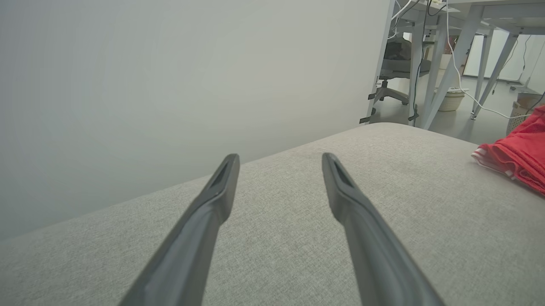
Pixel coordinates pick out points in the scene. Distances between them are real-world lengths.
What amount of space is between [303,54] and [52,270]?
1.936 feet

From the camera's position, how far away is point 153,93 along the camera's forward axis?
0.398 m

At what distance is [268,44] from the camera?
48.6cm

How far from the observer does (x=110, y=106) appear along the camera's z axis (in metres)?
0.367

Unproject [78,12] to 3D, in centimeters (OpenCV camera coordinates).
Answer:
(-29.7, -20.7, 29.7)

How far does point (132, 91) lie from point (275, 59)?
31.8cm

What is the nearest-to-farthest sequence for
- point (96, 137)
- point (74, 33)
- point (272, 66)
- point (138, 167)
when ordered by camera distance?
1. point (74, 33)
2. point (96, 137)
3. point (138, 167)
4. point (272, 66)

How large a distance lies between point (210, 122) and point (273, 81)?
19.1 centimetres

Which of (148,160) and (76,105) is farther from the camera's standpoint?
(148,160)

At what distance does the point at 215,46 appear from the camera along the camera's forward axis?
427mm

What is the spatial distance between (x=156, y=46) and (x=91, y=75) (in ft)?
0.386

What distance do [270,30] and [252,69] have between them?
0.317 ft

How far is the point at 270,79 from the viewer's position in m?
0.524

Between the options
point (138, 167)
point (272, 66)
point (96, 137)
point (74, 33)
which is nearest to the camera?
point (74, 33)

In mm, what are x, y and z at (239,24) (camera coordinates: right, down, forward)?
(-71, -260, 436)

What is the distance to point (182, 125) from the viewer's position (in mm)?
448

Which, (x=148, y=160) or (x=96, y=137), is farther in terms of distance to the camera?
(x=148, y=160)

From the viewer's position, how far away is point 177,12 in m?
0.370

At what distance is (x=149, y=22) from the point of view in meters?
0.354

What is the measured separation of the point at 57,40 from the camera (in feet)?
0.966

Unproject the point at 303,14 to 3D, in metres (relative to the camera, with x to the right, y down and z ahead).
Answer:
(0.076, -0.329, 0.506)

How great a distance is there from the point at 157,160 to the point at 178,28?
0.270 m

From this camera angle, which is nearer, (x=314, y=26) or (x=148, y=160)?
(x=148, y=160)
